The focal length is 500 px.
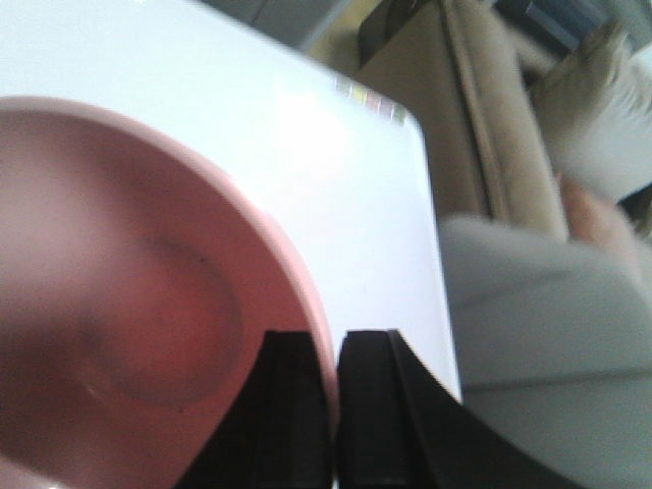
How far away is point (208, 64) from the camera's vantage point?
0.65m

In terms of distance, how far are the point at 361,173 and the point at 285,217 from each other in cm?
17.7

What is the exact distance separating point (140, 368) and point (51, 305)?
3.2 cm

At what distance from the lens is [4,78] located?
0.47 m

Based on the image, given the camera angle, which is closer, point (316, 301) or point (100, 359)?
point (316, 301)

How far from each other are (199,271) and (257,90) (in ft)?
1.86

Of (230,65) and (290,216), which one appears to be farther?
(230,65)

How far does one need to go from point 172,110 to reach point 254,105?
4.80 inches

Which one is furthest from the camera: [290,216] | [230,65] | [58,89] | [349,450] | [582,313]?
[582,313]

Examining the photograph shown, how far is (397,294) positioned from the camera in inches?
25.81

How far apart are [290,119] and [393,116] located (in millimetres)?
243

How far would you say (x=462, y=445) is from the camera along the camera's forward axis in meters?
0.07

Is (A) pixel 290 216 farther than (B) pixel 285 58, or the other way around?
(B) pixel 285 58

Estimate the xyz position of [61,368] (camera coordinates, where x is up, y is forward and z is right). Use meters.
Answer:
(-0.041, 0.153, -0.082)

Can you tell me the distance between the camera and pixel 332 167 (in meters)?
0.70

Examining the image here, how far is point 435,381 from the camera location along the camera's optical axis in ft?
0.28

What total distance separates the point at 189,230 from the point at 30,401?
0.07 m

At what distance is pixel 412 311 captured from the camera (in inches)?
25.88

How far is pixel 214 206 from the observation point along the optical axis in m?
0.14

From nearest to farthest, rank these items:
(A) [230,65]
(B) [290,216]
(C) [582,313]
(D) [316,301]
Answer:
(D) [316,301] < (B) [290,216] < (A) [230,65] < (C) [582,313]

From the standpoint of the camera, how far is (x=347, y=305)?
595 millimetres

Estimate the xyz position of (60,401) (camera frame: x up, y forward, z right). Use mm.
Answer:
(-50, 151, -81)

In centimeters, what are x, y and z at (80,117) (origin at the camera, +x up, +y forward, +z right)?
(2.6, 11.4, -5.7)
